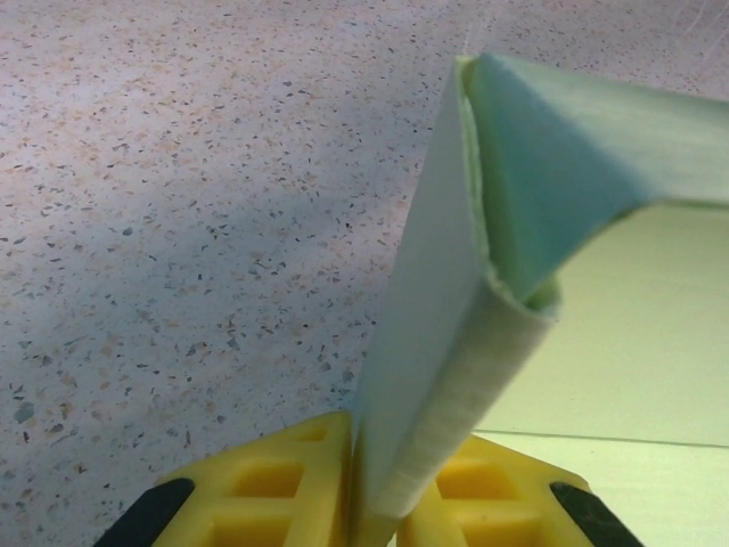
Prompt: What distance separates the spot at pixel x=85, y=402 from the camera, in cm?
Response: 11.8

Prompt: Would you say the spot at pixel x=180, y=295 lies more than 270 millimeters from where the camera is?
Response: No

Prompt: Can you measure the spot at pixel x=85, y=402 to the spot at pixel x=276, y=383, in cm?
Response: 5.0

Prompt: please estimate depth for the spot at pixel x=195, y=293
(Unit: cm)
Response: 14.2

